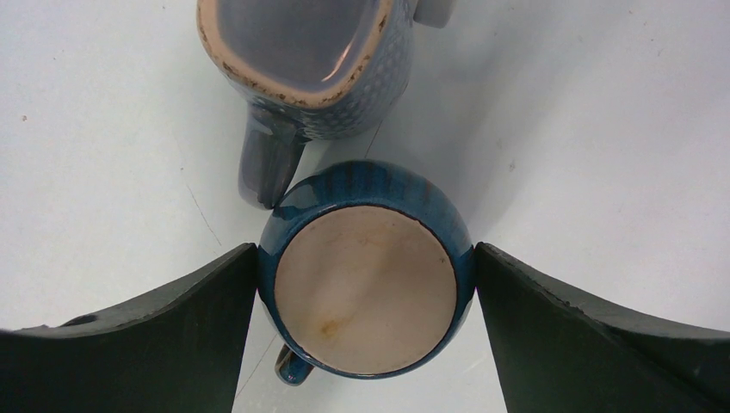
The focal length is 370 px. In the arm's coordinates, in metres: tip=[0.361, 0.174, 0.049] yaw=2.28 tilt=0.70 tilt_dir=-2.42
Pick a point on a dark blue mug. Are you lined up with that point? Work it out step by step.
Dark blue mug: pixel (366, 288)
Going straight down, the gripper lands at: (366, 250)
Offset right in the picture ≈ 0.000 m
Offset up in the picture ≈ -0.006 m
Picture right, in the arm's axes = (cos(yaw), sin(yaw)) = (cos(2.28), sin(2.28)) = (-0.651, 0.759)
Picture up, in the arm's axes = (-sin(yaw), cos(yaw)) = (-0.759, -0.651)
Move = offset right × picture right + offset up × picture up = 0.000 × (-0.651, 0.759) + (-0.006) × (-0.759, -0.651) = (0.005, 0.004) m
Goal = tip + move = (0.361, 0.174) + (0.005, 0.004) = (0.366, 0.178) m
Distance to move = √(0.005² + 0.004²) = 0.006 m
Lined up (within 0.02 m)? 0.006 < 0.02, so yes
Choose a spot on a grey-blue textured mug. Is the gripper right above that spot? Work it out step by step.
Grey-blue textured mug: pixel (301, 52)
Going straight down, the gripper lands at: (366, 250)
Offset right in the picture ≈ -0.014 m
Offset up in the picture ≈ 0.063 m
Picture right, in the arm's axes = (cos(yaw), sin(yaw)) = (cos(2.28), sin(2.28)) = (-0.651, 0.759)
Picture up, in the arm's axes = (-sin(yaw), cos(yaw)) = (-0.759, -0.651)
Move = offset right × picture right + offset up × picture up = -0.014 × (-0.651, 0.759) + 0.063 × (-0.759, -0.651) = (-0.039, -0.052) m
Goal = tip + move = (0.361, 0.174) + (-0.039, -0.052) = (0.322, 0.122) m
Distance to move = √((-0.039)² + (-0.052)²) = 0.065 m
Lined up (within 0.02 m)? 0.065 ≥ 0.02, so no
